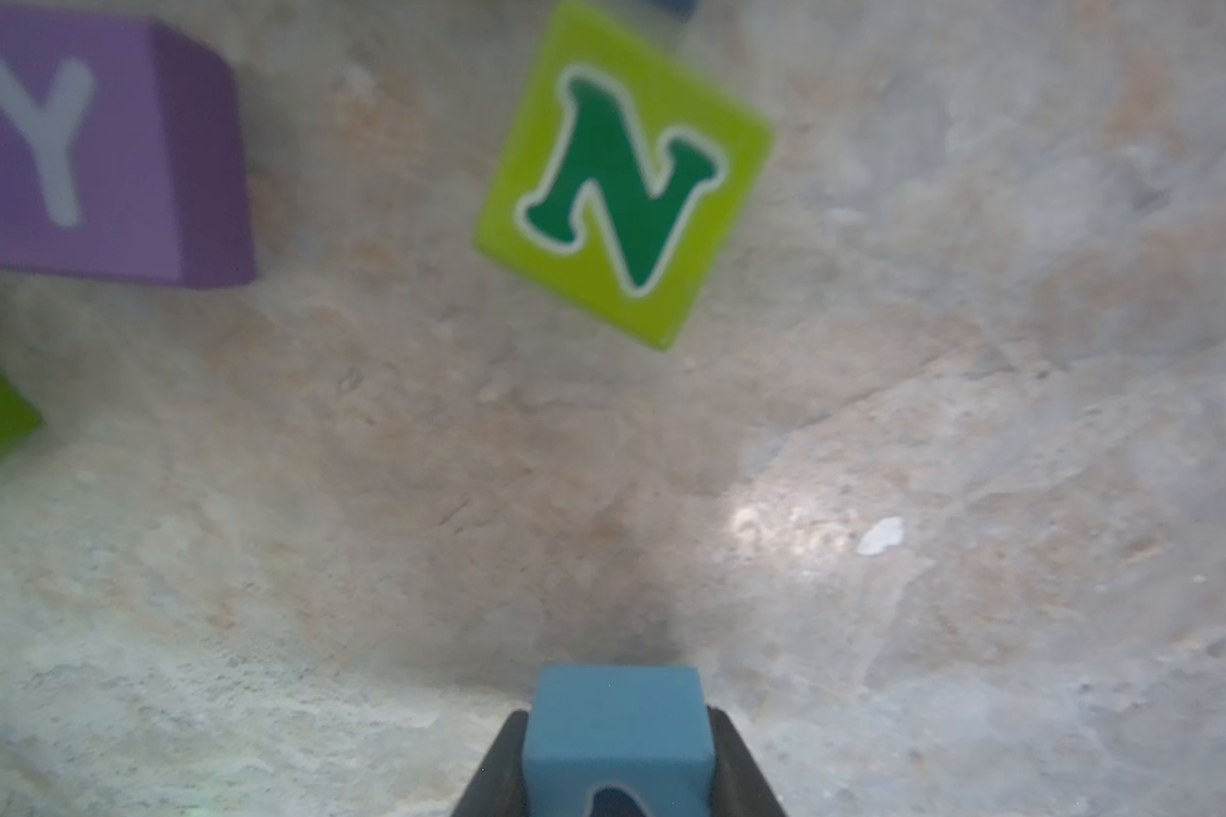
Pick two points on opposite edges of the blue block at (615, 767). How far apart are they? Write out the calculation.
True size ≈ 2.8 cm
Endpoints: (522, 767), (714, 767)
Size in the image = 714 − 522 = 192 px
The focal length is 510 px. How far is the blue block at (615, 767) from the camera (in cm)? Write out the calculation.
Distance = focal length × true size / size in the image = 510 × 2.8 / 192 = 7.4 cm
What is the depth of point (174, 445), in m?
0.088
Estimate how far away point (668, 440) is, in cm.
9.0
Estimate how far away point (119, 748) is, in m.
0.110
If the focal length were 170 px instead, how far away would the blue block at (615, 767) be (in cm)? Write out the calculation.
Distance = focal length × true size / size in the image = 170 × 2.8 / 192 = 2.5 cm
